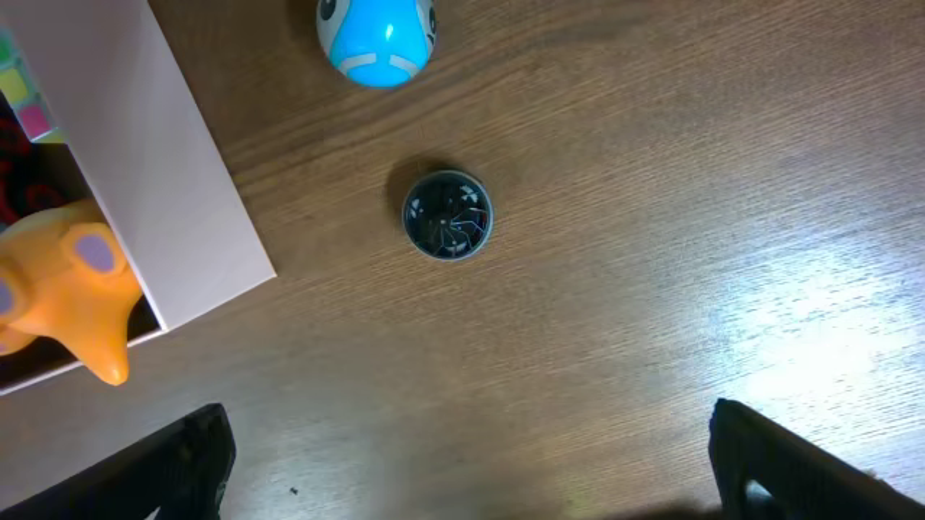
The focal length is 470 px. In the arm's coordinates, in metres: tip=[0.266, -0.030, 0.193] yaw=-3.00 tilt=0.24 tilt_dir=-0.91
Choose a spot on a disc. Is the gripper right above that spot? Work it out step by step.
Disc: at (447, 214)
Spot straight below the gripper: (499, 244)
Error right in the picture ~ -0.029 m
Error up in the picture ~ 0.020 m
Picture right, in the arm's axes = (cos(yaw), sin(yaw)) = (cos(-3.00), sin(-3.00)) = (-0.990, -0.141)
Picture up, in the arm's axes = (-sin(yaw), cos(yaw)) = (0.141, -0.990)
Move = error right * picture right + error up * picture up = -0.029 * (-0.990, -0.141) + 0.020 * (0.141, -0.990) = (0.032, -0.016) m
Goal = tip + move = (0.266, -0.030) + (0.032, -0.016) = (0.298, -0.046) m
Distance to move = sqrt(0.032**2 + (-0.016)**2) = 0.036 m
Lined up (within 0.02 m)? 0.036 >= 0.02, so no
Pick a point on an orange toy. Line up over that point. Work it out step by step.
Orange toy: at (65, 282)
Spot straight below the gripper: (499, 244)
Error right in the picture ~ -0.208 m
Error up in the picture ~ -0.008 m
Picture right, in the arm's axes = (cos(yaw), sin(yaw)) = (cos(-3.00), sin(-3.00)) = (-0.990, -0.141)
Picture up, in the arm's axes = (-sin(yaw), cos(yaw)) = (0.141, -0.990)
Move = error right * picture right + error up * picture up = -0.208 * (-0.990, -0.141) + (-0.008) * (0.141, -0.990) = (0.205, 0.037) m
Goal = tip + move = (0.266, -0.030) + (0.205, 0.037) = (0.471, 0.007) m
Distance to move = sqrt(0.205**2 + 0.037**2) = 0.208 m
Lined up to begin with (within 0.02 m)? 0.208 >= 0.02, so no
